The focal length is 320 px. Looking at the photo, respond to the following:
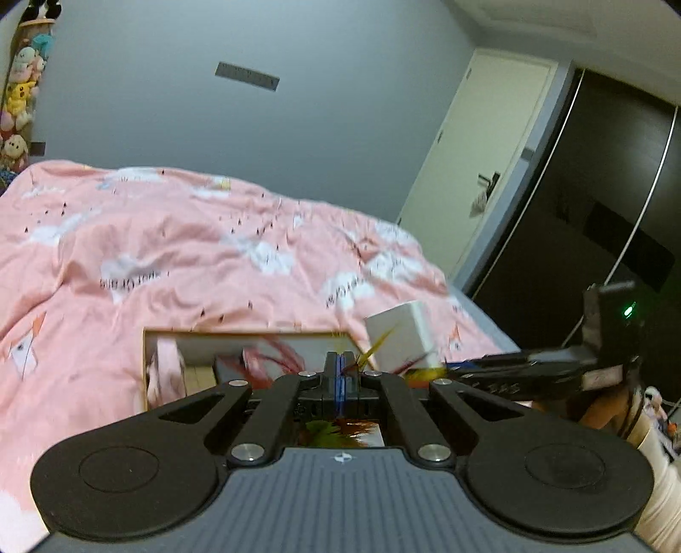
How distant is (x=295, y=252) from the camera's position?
2.994 ft

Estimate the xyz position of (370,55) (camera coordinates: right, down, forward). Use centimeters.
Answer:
(21.2, -167.3, 188.6)

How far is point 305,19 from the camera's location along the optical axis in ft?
5.068

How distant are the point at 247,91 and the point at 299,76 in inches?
14.61

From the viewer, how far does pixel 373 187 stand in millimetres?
2623

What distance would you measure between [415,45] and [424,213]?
4.829ft

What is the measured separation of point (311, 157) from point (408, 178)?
96.9 cm

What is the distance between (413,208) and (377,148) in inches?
26.24

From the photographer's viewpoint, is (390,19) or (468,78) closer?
(390,19)

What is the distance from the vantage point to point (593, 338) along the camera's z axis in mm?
179

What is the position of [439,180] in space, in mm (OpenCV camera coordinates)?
(833, -895, 2545)

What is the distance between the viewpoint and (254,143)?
6.439 feet

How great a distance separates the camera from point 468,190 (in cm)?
229.4

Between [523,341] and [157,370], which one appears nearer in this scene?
[157,370]

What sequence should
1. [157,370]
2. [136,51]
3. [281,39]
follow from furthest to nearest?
[281,39]
[136,51]
[157,370]

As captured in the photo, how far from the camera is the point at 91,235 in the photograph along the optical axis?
457 mm

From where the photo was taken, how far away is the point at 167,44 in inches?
50.01

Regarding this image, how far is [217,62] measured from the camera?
1.505 meters

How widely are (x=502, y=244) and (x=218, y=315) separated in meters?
2.152

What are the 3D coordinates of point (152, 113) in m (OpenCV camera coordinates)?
(-1.171, -1.052, 1.496)

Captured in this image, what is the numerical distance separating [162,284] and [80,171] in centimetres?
69.0

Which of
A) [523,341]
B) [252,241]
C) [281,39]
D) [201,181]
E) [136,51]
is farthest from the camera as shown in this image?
[523,341]

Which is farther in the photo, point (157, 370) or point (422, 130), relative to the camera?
point (422, 130)
